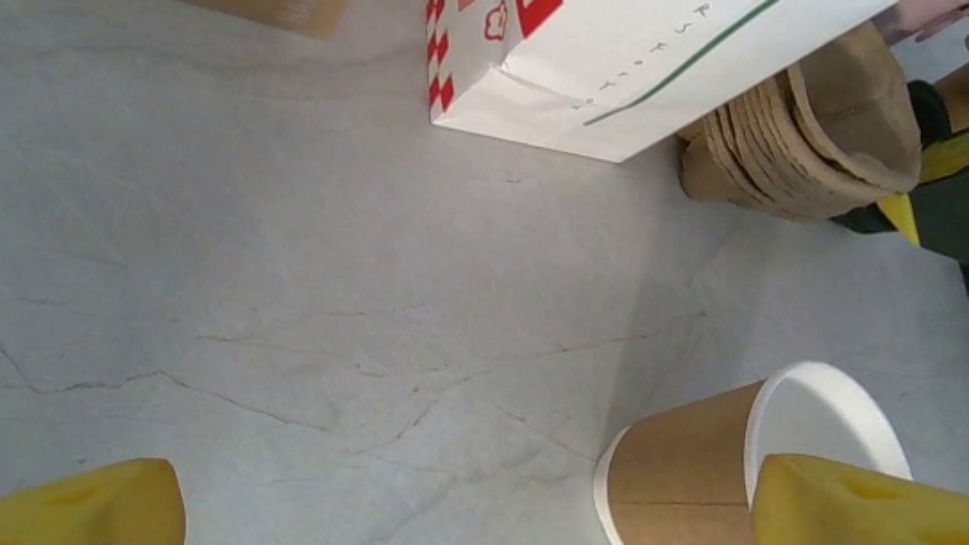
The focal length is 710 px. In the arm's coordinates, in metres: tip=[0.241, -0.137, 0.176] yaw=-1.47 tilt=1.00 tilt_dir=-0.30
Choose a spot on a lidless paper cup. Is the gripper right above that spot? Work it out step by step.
Lidless paper cup: pixel (710, 494)
Where the gripper would land: (193, 527)
Gap right in the picture: about 0.148 m
Gap up in the picture: about 0.010 m
Picture right, in the arm's axes = (cos(yaw), sin(yaw)) = (cos(-1.47), sin(-1.47)) = (0.101, -0.995)
Picture up, in the arm's axes = (-sin(yaw), cos(yaw)) = (0.995, 0.101)
Move = gap right * picture right + gap up * picture up = 0.148 * (0.101, -0.995) + 0.010 * (0.995, 0.101) = (0.025, -0.146) m
New position = tip + move = (0.241, -0.137) + (0.025, -0.146) = (0.266, -0.283) m
Length of the move = sqrt(0.025^2 + (-0.146)^2) = 0.148 m
Lined up (within 0.02 m)? 0.148 >= 0.02, so no
